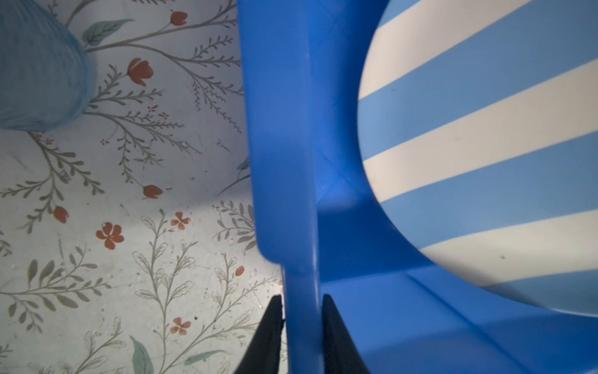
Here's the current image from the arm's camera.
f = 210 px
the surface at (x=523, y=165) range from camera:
11.0 cm.
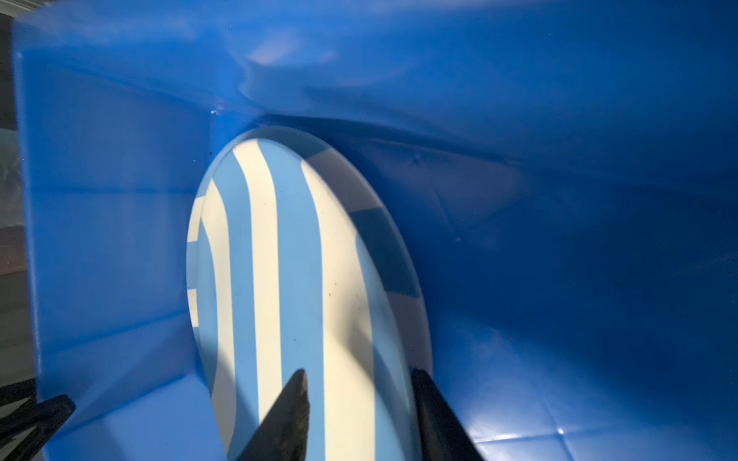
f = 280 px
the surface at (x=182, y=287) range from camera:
22.2 cm.
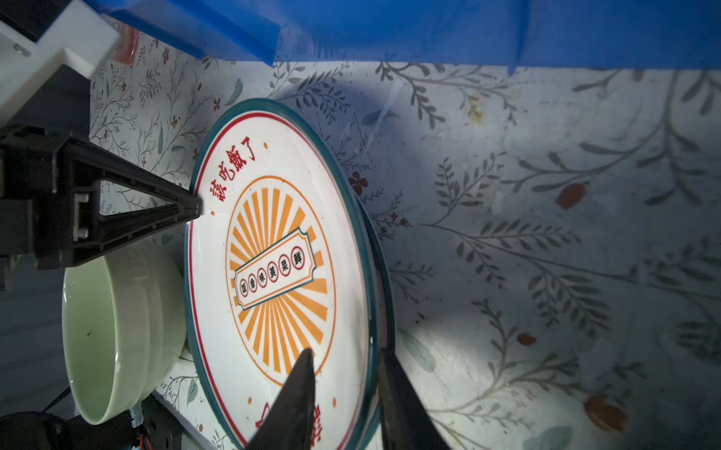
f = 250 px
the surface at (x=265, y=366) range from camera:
17.6 cm.
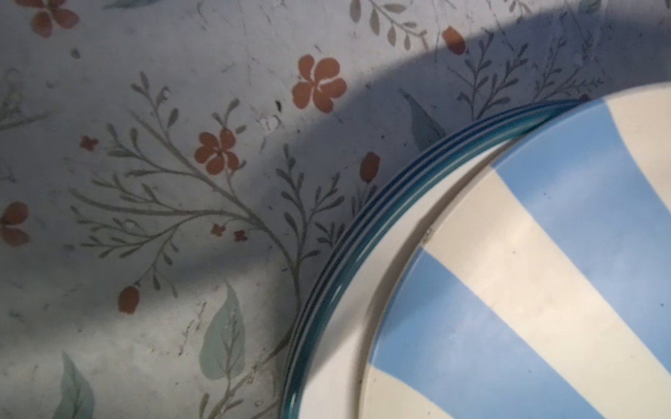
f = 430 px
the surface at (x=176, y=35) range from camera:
13.2 cm.
